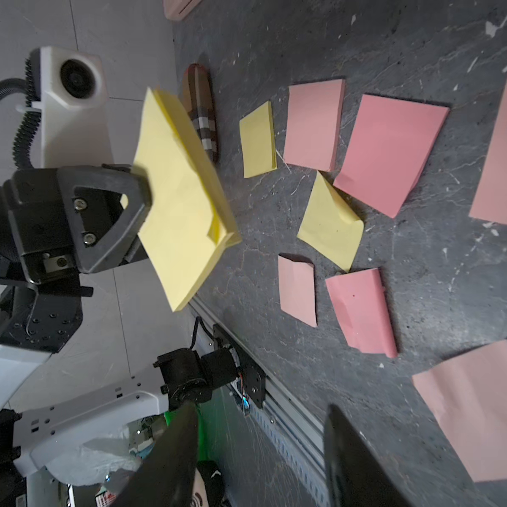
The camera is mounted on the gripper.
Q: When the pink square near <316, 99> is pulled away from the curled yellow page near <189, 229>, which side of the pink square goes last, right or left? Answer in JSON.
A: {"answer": "left"}
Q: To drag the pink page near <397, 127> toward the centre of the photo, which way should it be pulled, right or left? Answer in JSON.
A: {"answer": "left"}
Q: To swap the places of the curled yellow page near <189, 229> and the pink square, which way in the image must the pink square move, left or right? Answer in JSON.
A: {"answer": "left"}
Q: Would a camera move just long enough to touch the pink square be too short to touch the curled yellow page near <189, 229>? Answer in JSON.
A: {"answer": "no"}
